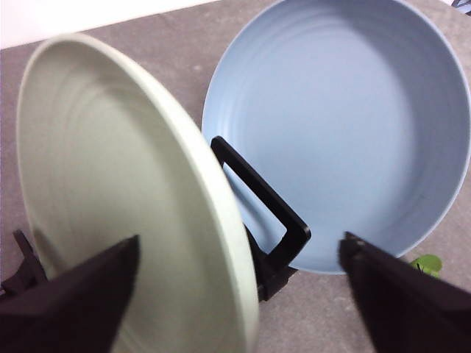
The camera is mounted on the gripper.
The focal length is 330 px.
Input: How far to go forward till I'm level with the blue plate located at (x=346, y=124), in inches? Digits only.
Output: 5.4
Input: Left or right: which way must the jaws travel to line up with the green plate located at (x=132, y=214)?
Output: left
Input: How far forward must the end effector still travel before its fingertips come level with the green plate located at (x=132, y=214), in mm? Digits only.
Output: 35
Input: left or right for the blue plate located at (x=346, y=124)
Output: right
